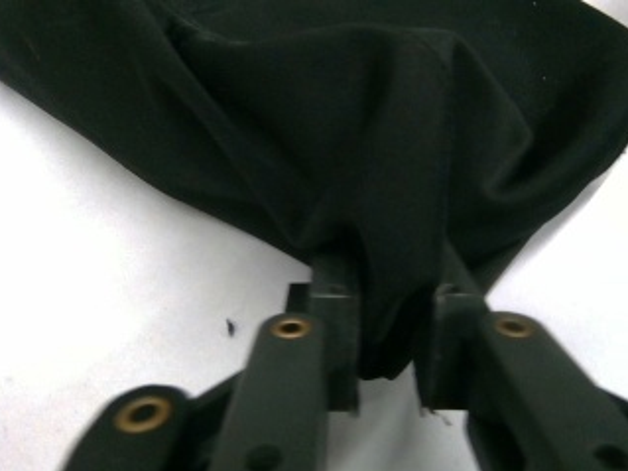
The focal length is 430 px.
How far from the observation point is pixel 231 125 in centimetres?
9.8

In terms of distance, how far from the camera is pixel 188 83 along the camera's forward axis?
9.8cm

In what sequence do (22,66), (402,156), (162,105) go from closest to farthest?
1. (402,156)
2. (162,105)
3. (22,66)

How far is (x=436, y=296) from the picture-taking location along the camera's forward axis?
0.07 meters

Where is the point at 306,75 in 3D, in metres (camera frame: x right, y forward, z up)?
(-0.001, 0.084, 0.031)

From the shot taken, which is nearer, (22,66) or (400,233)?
(400,233)

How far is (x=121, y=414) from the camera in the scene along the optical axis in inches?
2.29

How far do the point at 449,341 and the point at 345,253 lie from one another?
1.07 inches

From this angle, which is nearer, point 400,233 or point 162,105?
point 400,233

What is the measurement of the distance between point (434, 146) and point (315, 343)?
39 mm

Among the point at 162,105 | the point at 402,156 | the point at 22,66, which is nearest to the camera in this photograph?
the point at 402,156

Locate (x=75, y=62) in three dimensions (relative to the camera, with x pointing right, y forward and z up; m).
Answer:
(-0.065, 0.119, 0.047)

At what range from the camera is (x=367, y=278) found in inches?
3.31

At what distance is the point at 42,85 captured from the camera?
0.448 feet

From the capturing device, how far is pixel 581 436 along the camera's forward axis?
0.05 metres

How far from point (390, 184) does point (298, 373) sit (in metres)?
0.04

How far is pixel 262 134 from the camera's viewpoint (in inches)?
3.75

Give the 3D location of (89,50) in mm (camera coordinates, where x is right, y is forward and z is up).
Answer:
(-58, 114, 48)

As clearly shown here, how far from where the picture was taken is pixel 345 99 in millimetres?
81

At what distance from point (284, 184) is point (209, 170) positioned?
3.2 cm

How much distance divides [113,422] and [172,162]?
8.0cm

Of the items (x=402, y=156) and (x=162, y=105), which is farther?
(x=162, y=105)

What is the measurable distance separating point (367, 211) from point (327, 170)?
14mm
